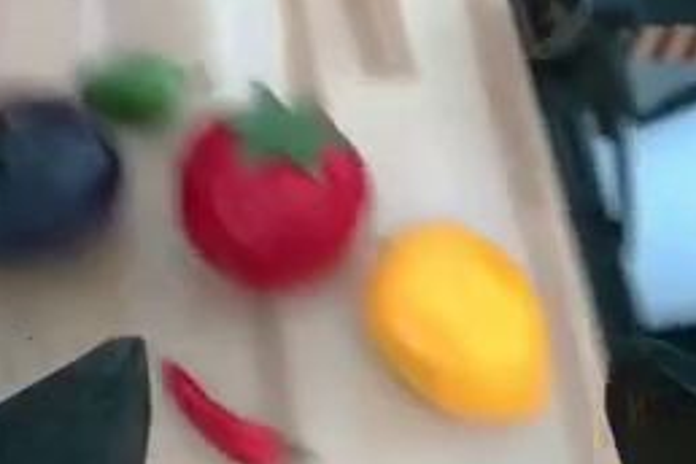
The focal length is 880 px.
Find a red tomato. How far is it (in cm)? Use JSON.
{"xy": [271, 171], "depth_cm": 28.2}
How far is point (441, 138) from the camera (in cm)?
37.2
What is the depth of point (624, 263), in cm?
36.7
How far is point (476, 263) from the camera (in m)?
0.299
